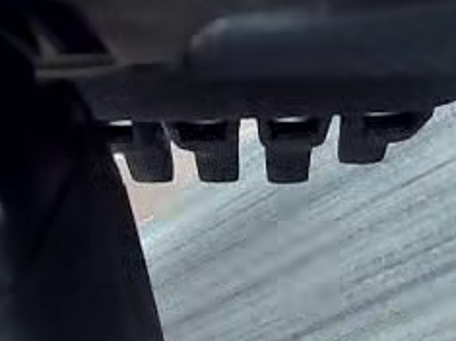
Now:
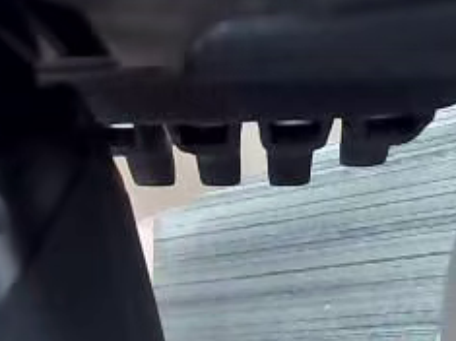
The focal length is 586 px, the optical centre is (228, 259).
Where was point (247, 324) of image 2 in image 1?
[228, 329]
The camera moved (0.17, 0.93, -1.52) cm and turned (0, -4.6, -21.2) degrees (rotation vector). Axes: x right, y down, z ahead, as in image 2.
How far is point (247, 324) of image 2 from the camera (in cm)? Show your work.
Same point in image 1: (228, 329)
Lens distortion: small
With the camera's turn undone = (228, 329) rotated by (0, 4.6, 21.2) degrees = (249, 333)
Shift in y = 333 − 324 = 9 px, too small to triangulate
Depth by eye ≈ 71.0 cm
